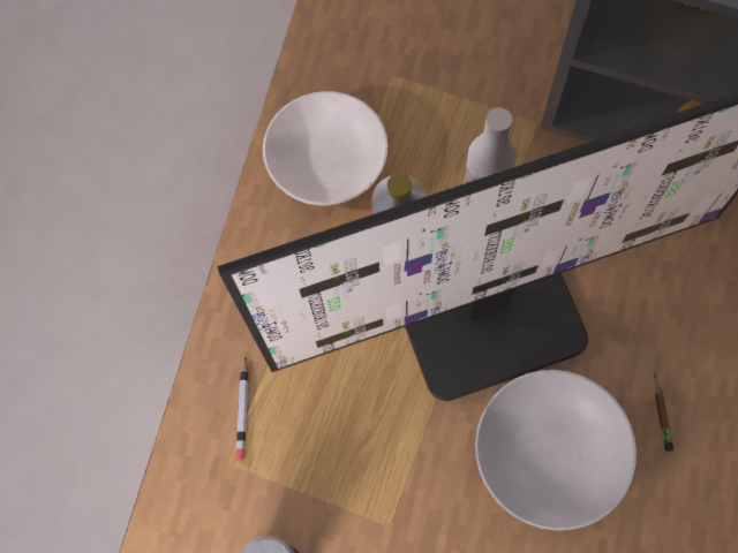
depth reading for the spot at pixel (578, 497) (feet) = 4.0
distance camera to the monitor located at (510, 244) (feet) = 3.4
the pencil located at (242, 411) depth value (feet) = 4.2
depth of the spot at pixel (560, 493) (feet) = 4.0
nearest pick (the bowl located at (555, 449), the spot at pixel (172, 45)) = bowl located at (555, 449)
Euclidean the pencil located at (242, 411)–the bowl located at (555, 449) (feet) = 1.3
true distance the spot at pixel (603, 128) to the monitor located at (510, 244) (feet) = 1.4
